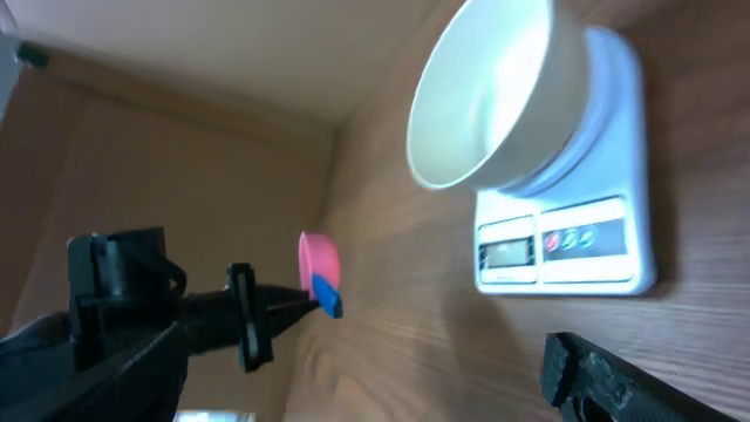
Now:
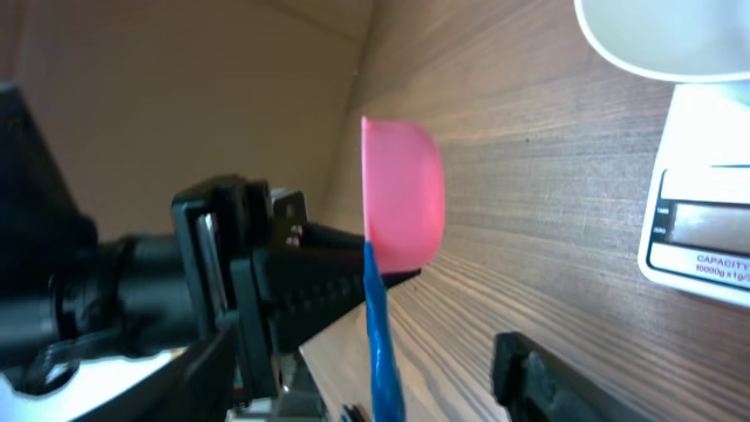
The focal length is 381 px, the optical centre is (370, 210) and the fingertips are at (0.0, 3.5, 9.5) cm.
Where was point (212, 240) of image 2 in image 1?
[244, 287]
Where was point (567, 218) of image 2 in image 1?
[450, 269]
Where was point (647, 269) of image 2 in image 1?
[481, 285]
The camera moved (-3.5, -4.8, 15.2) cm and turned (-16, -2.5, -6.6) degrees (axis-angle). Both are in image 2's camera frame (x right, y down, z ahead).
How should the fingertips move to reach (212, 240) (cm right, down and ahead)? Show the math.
Same point in image 1: (244, 287)
Lens distortion: small
Without the rotation = (244, 287) rotated by (16, 2.5, 6.6) degrees = (262, 166)
Parallax in y = 166 - 240 = -74 px
Pixels from centre = 166 - 210 = -44 px
Depth = (focal length * move down - pixels from centre * move ahead) / parallax = (381 * (-4.8) - (-44) * 15.2) / (-74) = (-1828.8 - (-668.8)) / (-74) = -1160 / (-74) = 15.7 cm
Right of the camera = (x - centre x) * depth / focal length = (212 - 370) * 15.7 / 381 = -6.5 cm
Down from the camera = (y - centre y) * depth / focal length = (240 - 210) * 15.7 / 381 = 1.2 cm
From the fingertips = (right, down, depth) - fingertips = (-6.5, 1.2, 15.7) - (0.0, 3.5, 9.5) = (-6.5, -2.3, 6.2) cm
Would the fingertips close on that exact spot? no
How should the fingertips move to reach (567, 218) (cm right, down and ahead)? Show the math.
Same point in image 1: (450, 269)
Lens distortion: small
Without the rotation = (450, 269) rotated by (16, 2.5, 6.6) degrees = (466, 172)
Parallax in x = 466 - 567 = -101 px
Pixels from centre = 466 - 370 = 96 px
Depth = (focal length * move right - pixels from centre * move ahead) / parallax = (381 * (-3.5) - 96 * 15.2) / (-101) = (-1333.5 - 1459.2) / (-101) = -2792.7 / (-101) = 27.7 cm
Right of the camera = (x - centre x) * depth / focal length = (567 - 370) * 27.7 / 381 = 14.3 cm
Down from the camera = (y - centre y) * depth / focal length = (218 - 210) * 27.7 / 381 = 0.6 cm
From the fingertips = (right, down, depth) - fingertips = (14.3, 0.6, 27.7) - (0.0, 3.5, 9.5) = (14.3, -2.9, 18.2) cm
Would the fingertips close on that exact spot? no
